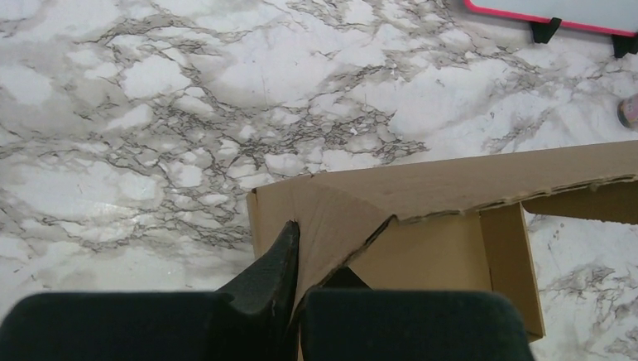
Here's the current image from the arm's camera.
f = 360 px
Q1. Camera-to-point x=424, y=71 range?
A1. 16.4 inches.

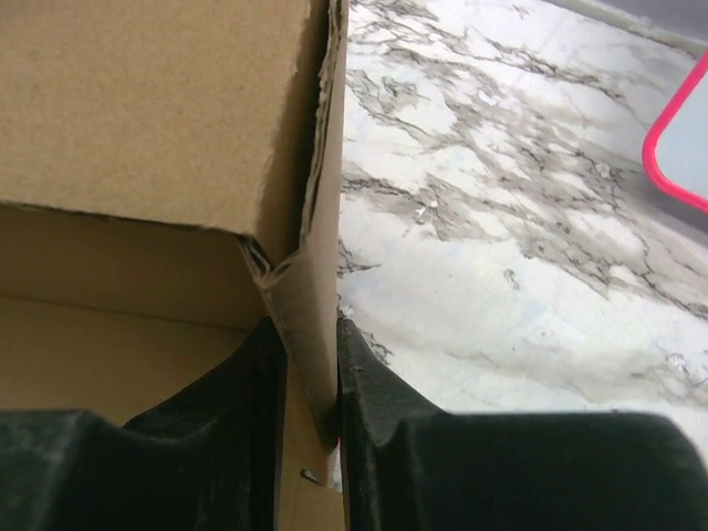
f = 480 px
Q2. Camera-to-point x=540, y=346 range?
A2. 9.3 inches.

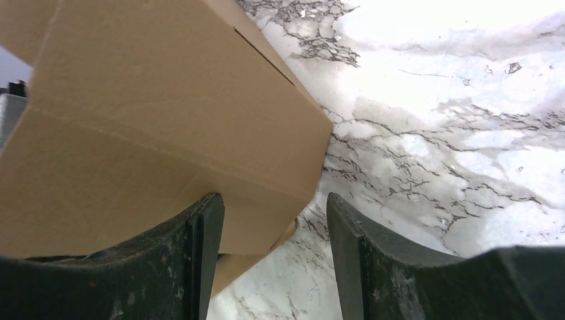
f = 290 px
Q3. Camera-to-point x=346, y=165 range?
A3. 8.8 inches.

